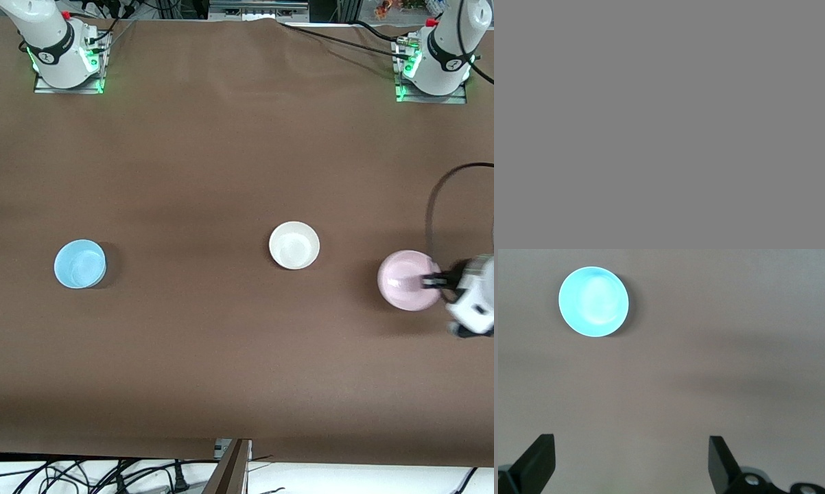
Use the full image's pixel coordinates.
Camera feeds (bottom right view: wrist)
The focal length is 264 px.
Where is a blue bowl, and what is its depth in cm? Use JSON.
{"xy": [593, 303], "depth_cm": 48.6}
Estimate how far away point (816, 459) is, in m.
0.570
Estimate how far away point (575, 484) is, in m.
0.608
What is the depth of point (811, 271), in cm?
46.6
